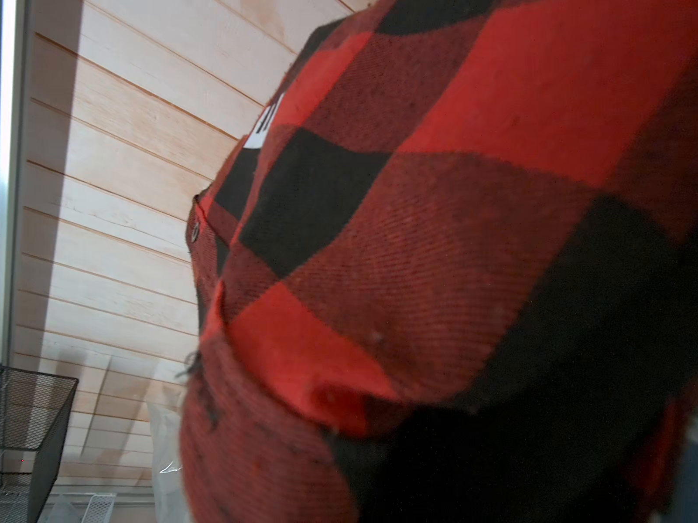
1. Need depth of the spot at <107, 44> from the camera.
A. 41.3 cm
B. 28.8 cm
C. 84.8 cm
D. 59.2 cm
B.
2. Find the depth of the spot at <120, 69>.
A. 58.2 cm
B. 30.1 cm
B.
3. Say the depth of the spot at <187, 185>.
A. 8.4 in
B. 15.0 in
B.
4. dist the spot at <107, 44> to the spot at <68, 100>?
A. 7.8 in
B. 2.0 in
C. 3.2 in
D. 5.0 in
C.
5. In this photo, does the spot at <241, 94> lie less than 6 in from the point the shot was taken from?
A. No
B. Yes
A.
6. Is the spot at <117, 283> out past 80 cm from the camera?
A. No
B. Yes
A.
